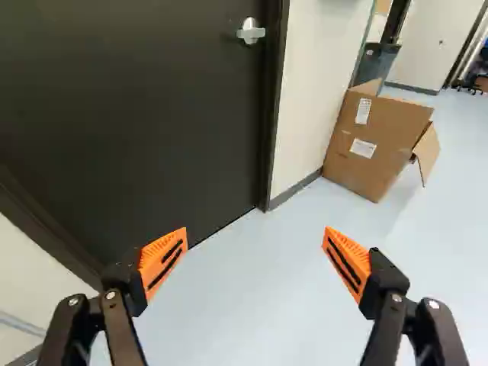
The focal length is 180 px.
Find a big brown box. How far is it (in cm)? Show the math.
Location: (382, 133)
Edges: (337, 122), (432, 165)
Size in pixels = sqrt((432 - 337)^2 + (165 - 122)^2) = 104 px
True size ≈ 71.5 cm
Distance from the camera = focal length * true size / size in pixels = 180 * 71.5 / 104 = 123.8 cm
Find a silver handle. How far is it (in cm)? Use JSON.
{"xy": [249, 32], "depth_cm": 61.6}
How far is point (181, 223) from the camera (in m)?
0.926
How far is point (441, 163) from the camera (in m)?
1.834
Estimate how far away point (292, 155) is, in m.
1.178
